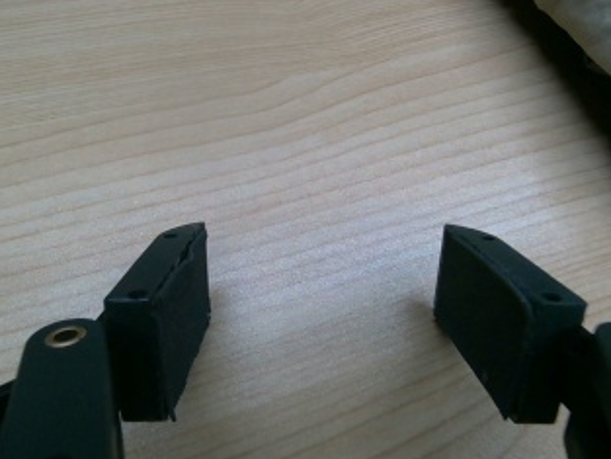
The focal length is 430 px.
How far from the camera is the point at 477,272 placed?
8.0 cm

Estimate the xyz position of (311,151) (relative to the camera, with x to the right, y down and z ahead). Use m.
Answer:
(0.002, -0.025, 0.135)

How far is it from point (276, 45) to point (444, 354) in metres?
0.124

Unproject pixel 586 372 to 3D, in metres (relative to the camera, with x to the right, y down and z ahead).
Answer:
(0.041, 0.021, 0.063)

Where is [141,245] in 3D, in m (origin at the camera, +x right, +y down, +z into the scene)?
(-0.045, 0.004, 0.115)

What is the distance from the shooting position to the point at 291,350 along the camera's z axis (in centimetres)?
10.3

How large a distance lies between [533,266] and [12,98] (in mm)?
163

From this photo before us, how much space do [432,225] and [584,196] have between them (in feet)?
0.164

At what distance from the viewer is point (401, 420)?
0.317 ft

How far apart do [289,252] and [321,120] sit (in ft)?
0.168

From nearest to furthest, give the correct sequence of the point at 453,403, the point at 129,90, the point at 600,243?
the point at 453,403, the point at 600,243, the point at 129,90

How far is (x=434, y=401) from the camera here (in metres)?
0.099

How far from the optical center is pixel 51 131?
5.26 inches

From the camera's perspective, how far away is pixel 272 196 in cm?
12.6

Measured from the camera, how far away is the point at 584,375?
0.207ft

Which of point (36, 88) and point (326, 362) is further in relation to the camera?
point (36, 88)

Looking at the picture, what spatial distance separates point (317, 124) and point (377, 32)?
0.057 metres

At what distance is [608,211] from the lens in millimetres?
130

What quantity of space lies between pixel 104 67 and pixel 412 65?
0.113 metres

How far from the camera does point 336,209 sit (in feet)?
0.408

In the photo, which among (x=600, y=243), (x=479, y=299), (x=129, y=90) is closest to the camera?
(x=479, y=299)

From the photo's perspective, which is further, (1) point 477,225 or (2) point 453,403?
(1) point 477,225
